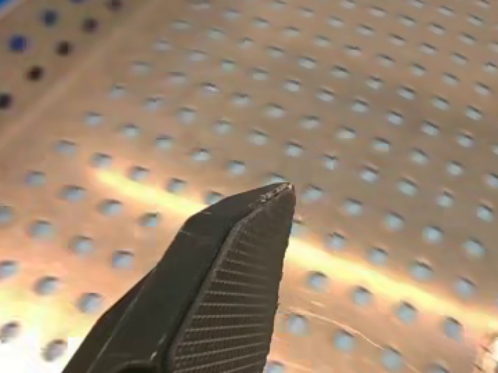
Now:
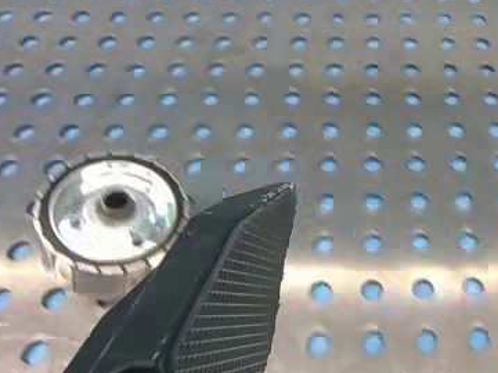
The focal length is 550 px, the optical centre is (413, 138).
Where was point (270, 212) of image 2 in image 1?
on the gripper
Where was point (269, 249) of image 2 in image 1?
on the gripper
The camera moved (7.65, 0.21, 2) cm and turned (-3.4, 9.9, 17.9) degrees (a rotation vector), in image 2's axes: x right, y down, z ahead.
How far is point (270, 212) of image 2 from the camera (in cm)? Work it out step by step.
Same point in image 1: it moves with the camera, so can't triangulate
Estimated depth ~ 8.9 cm
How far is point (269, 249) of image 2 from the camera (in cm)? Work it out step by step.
Same point in image 1: it moves with the camera, so can't triangulate
Estimated depth ~ 8.8 cm
